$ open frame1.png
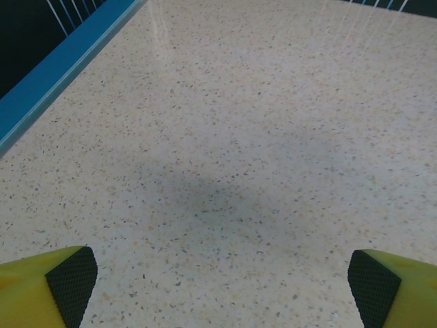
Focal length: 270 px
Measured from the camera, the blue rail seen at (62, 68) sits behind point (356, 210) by 10.1 centimeters.
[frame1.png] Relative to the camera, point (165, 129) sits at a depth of 29.2 centimeters.
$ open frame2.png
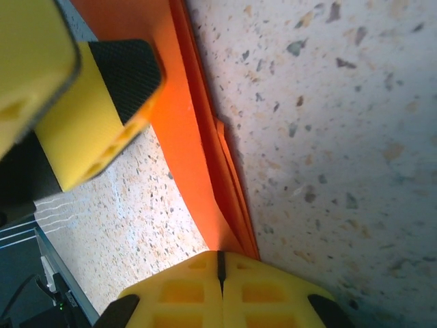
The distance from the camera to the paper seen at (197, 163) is 9.3 centimeters.
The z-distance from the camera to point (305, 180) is 6.5 centimeters.
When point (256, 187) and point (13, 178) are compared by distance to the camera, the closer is point (256, 187).
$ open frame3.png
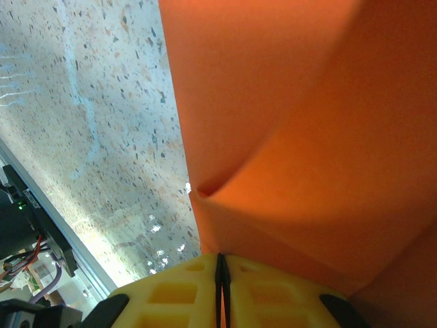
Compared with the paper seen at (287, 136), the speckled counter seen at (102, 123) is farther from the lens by 6.4 centimeters.
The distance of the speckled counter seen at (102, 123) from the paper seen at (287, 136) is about 9.3 centimeters.
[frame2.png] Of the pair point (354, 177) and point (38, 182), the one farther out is point (38, 182).
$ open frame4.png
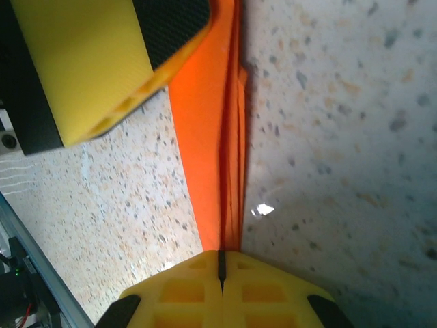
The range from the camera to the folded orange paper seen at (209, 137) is 8.5 centimeters.
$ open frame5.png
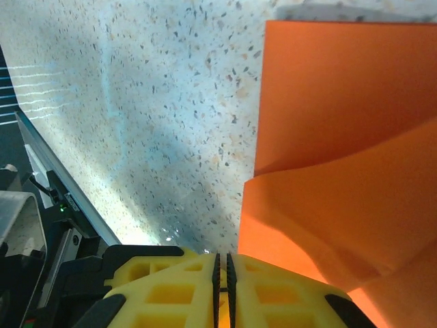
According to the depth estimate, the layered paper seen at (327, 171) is 8.2 centimeters from the camera.
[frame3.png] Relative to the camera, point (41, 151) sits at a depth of 22.8 centimeters.
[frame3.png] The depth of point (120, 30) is 8.4 centimeters.
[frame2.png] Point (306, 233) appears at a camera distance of 6.8 centimeters.
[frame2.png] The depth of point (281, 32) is 6.1 centimeters.
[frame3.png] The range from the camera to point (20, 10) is 13.4 centimeters.
